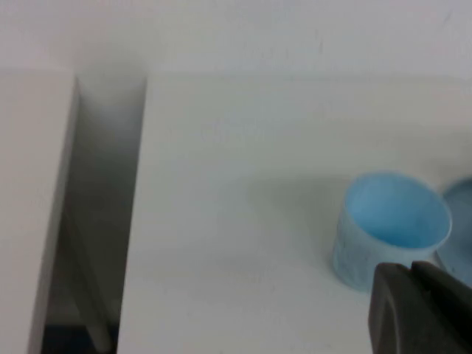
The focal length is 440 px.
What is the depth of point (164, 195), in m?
0.455
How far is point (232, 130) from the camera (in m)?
0.533
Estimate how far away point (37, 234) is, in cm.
41.4
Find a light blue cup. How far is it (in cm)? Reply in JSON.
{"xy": [391, 236], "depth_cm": 38.6}
